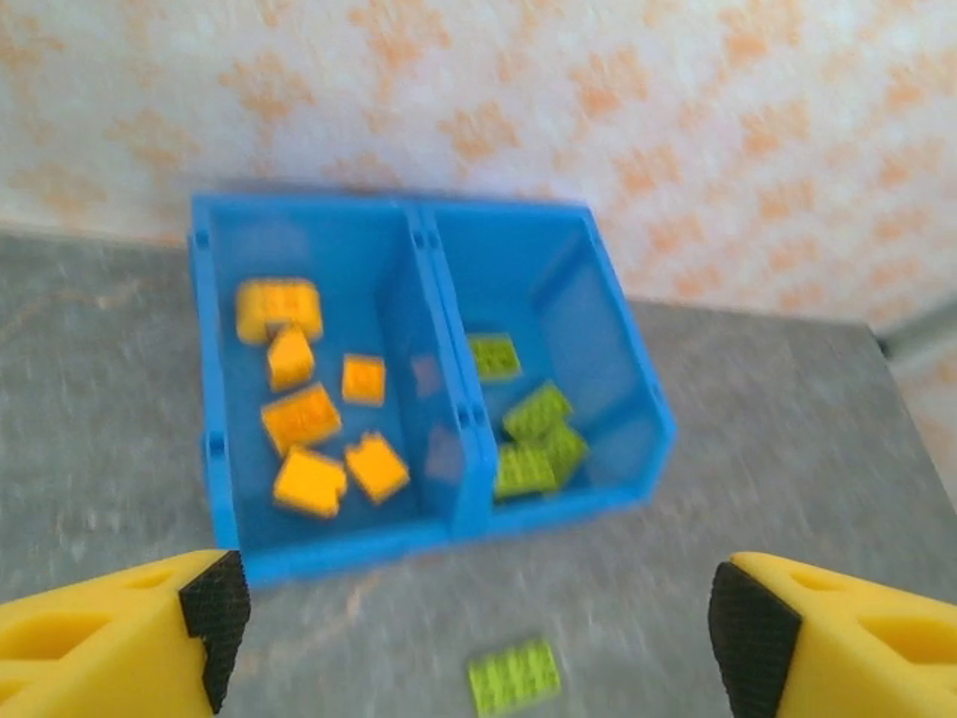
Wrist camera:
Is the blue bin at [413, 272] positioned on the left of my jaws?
yep
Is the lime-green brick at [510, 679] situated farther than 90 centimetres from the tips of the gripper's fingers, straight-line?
nope
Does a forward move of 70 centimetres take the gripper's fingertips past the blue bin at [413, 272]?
yep
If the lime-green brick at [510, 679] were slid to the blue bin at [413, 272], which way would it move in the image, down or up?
up
